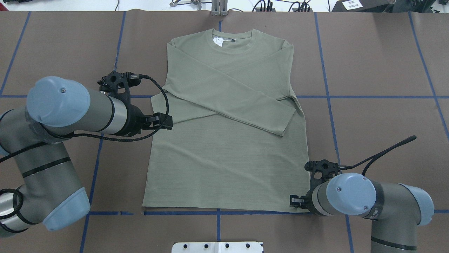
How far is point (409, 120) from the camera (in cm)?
87.5
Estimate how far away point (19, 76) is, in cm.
91.2
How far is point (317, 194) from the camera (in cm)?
55.7
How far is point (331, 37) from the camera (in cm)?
99.6
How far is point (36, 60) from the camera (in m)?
0.941
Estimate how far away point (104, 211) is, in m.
0.758
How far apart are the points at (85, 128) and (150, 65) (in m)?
0.569
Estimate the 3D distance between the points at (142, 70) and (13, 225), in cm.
65.0
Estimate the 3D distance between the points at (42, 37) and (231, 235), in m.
1.047
